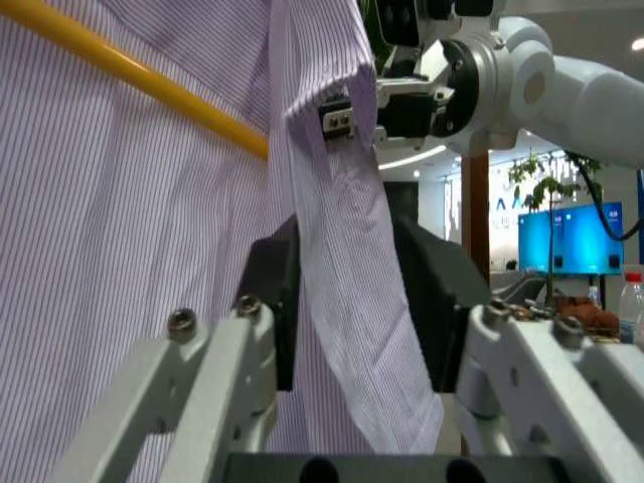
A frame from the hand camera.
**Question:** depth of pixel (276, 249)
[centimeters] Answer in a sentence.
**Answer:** Along the camera's viewing axis, pixel (276, 249) is 12.3 cm out.

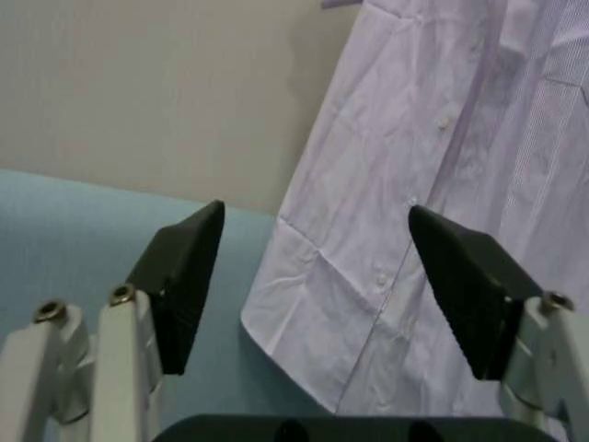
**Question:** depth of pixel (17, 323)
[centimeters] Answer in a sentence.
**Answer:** Along the camera's viewing axis, pixel (17, 323) is 32.0 cm out.

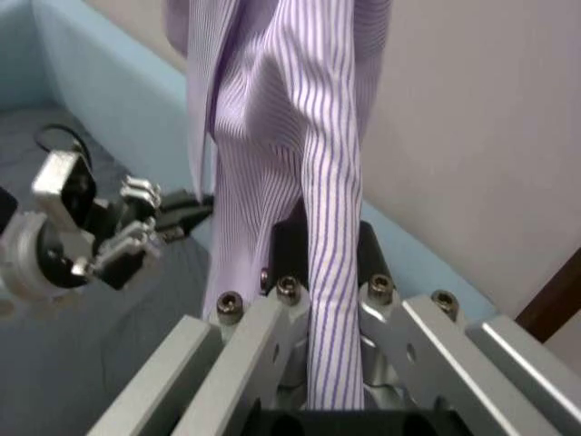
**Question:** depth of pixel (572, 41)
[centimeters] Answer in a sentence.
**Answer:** Along the camera's viewing axis, pixel (572, 41) is 43.1 cm out.

